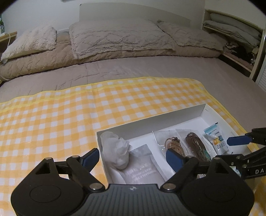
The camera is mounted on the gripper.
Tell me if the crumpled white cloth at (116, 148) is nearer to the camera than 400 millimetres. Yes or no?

Yes.

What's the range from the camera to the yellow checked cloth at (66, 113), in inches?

12.6 inches.

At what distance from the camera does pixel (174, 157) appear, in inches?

4.8 inches.

